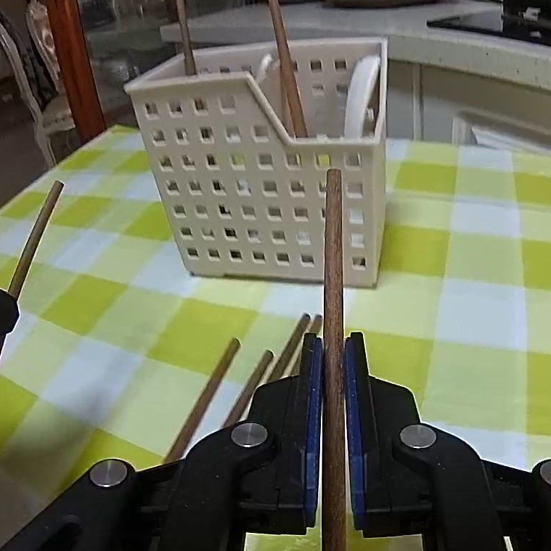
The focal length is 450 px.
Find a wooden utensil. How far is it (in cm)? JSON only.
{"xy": [290, 88], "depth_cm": 28.2}
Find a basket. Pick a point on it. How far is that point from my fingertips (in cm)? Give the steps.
Where the fingertips would meet: at (336, 363), depth ≈ 12.9 cm
Basket: at (242, 190), depth ≈ 26.9 cm
Ahead = object depth − fingertip depth = 26.9 − 12.9 = 14.0 cm
Right of the fingertips ≈ -5.6 cm
Down from the fingertips ≈ -6.6 cm
Straight-line distance = √(ahead² + right² + down²) = √(14.0² + (-5.6)² + (-6.6)²) = 16.5 cm
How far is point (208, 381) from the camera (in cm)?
24.3
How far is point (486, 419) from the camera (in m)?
0.210
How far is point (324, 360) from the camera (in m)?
0.115
